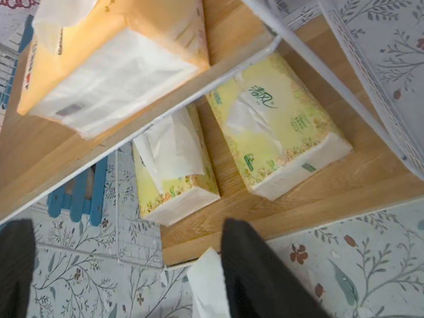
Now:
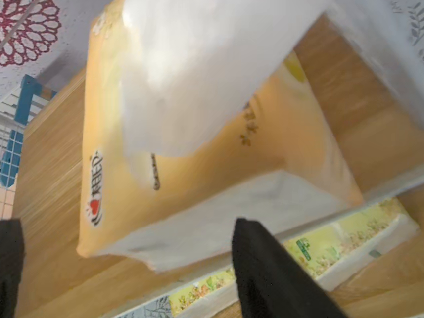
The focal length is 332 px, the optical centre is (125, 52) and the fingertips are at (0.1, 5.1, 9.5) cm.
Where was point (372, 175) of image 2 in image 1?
[223, 51]
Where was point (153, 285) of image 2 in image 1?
[85, 149]
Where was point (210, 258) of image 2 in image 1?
[121, 123]
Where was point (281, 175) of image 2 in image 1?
[128, 31]
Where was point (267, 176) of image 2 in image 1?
[118, 32]
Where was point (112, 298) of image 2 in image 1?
[60, 164]
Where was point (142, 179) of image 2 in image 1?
[52, 48]
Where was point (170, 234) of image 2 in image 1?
[79, 95]
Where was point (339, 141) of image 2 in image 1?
[207, 30]
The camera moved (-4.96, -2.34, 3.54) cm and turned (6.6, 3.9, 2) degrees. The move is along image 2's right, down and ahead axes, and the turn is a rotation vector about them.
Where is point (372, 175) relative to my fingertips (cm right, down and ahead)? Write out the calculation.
Same point in image 1: (223, 51)
Lens distortion: small
Without the rotation = (223, 51) rotated by (-6.6, -3.9, -2) degrees = (200, 86)
Shift in x = 200 - 372 = -172 px
Pixels from centre = 200 - 125 = 75 px
Depth = (focal length * move right - pixels from centre * move ahead) / shift = (332 * (-4.96) - 75 * 3.54) / (-172) = (-1646.72 - 265.5) / (-172) = -1912.22 / (-172) = 11.1 cm
Right of the camera ~ 8.2 cm
Down from the camera ~ 3.9 cm
Offset = (right, down, depth) - fingertips = (8.2, 3.9, 11.1) - (0.1, 5.1, 9.5) = (8.1, -1.2, 1.6) cm
Between the fingers? no
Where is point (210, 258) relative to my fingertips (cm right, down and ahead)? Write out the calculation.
Same point in image 1: (121, 123)
Lens distortion: small
Without the rotation = (121, 123) rotated by (-6.6, -3.9, -2) degrees = (101, 165)
Shift in x = 101 - 210 = -109 px
Pixels from centre = 101 - 125 = -24 px
Depth = (focal length * move right - pixels from centre * move ahead) / shift = (332 * (-4.96) - (-24) * 3.54) / (-109) = (-1646.72 - (-84.96)) / (-109) = -1561.76 / (-109) = 14.3 cm
Right of the camera ~ 3.6 cm
Down from the camera ~ 8.3 cm
Offset = (right, down, depth) - fingertips = (3.6, 8.3, 14.3) - (0.1, 5.1, 9.5) = (3.5, 3.2, 4.8) cm
Between the fingers? no
